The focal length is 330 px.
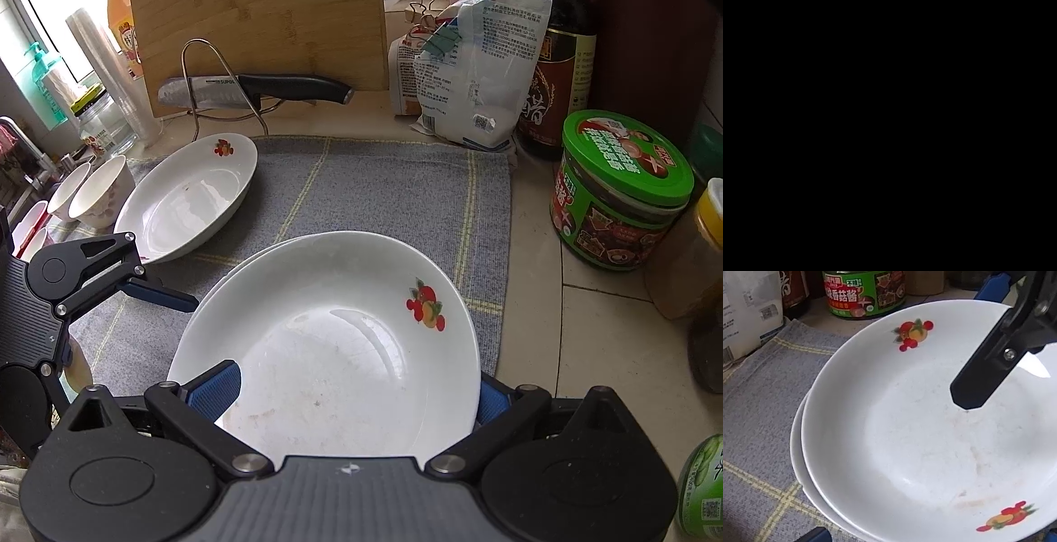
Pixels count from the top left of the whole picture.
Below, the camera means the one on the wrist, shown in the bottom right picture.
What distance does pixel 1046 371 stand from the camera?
192 mm

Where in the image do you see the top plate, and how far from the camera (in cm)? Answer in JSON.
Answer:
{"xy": [956, 438], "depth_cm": 19.4}

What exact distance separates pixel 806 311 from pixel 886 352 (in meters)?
0.22

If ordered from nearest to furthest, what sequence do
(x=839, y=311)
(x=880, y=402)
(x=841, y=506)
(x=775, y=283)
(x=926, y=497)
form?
(x=841, y=506)
(x=926, y=497)
(x=880, y=402)
(x=775, y=283)
(x=839, y=311)

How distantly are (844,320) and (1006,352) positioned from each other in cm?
27.6

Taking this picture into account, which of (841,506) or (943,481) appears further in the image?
(943,481)

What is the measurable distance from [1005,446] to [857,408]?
0.316 feet

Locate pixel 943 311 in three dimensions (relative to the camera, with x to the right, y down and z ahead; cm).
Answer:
(3.7, -7.1, 23.3)

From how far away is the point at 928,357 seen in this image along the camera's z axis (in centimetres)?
23.7

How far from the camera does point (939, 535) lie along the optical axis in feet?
0.46

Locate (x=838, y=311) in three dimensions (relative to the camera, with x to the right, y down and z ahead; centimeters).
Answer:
(-6.2, -11.2, 37.0)

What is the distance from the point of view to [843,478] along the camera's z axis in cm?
16.9

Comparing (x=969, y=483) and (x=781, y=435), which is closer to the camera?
(x=969, y=483)

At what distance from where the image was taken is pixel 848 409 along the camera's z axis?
20.9cm

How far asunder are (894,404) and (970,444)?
5.8cm

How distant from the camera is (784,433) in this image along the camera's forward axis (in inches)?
9.71

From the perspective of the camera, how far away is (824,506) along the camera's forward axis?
0.15 meters

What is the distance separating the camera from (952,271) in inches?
15.87
